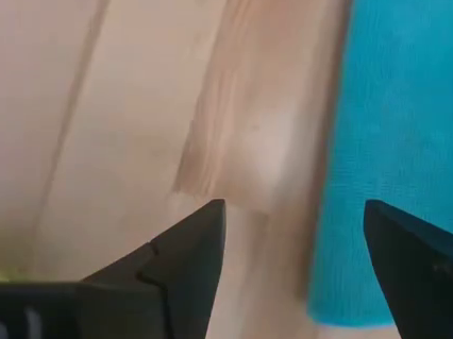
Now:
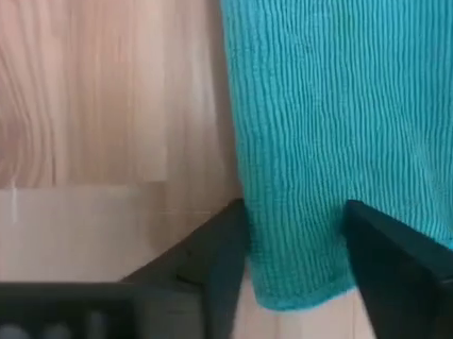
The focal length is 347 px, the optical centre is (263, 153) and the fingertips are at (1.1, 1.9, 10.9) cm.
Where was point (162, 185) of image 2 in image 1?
[266, 216]
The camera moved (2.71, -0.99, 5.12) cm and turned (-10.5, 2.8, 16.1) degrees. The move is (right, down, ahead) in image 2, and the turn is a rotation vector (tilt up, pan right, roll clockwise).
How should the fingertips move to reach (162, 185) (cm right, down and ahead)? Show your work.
Same point in image 1: (266, 216)
Lens distortion: small
With the camera's turn undone = (266, 216) rotated by (10.5, -2.8, -16.1) degrees = (258, 152)
Shift in x = 258 - 162 = 96 px
Pixels from centre = 258 - 263 = -5 px
Depth = (focal length * move right - pixels from centre * move ahead) / shift = (347 * 2.71 - (-5) * 5.12) / 96 = (940.37 - (-25.6)) / 96 = 965.97 / 96 = 10.1 cm
Right of the camera = (x - centre x) * depth / focal length = (162 - 263) * 10.1 / 347 = -2.9 cm
Down from the camera = (y - centre y) * depth / focal length = (185 - 153) * 10.1 / 347 = 0.9 cm
From the fingertips = (right, down, depth) - fingertips = (-2.9, 0.9, 10.1) - (1.1, 1.9, 10.9) = (-4.0, -1.0, -0.8) cm
Between the fingers? maybe
